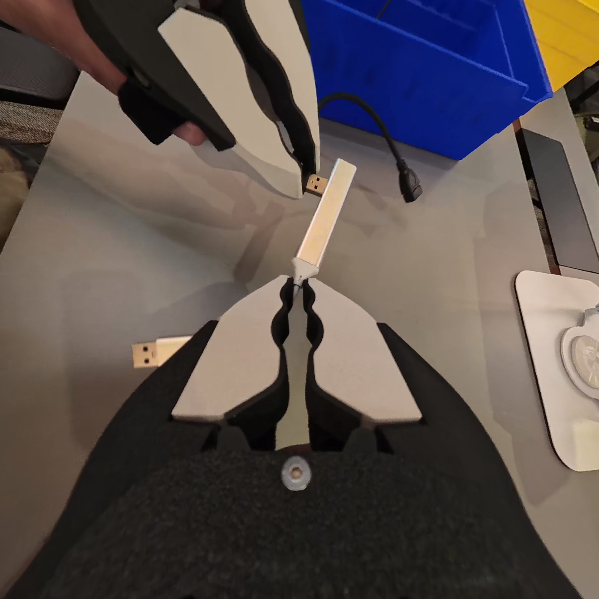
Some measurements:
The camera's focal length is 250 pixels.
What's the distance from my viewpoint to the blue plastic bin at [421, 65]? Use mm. 241 millimeters
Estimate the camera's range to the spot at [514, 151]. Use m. 0.402 meters
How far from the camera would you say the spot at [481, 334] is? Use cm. 28.3 centimeters
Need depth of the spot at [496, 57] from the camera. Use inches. 12.9 inches
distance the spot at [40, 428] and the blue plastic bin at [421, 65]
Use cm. 42.7 centimeters
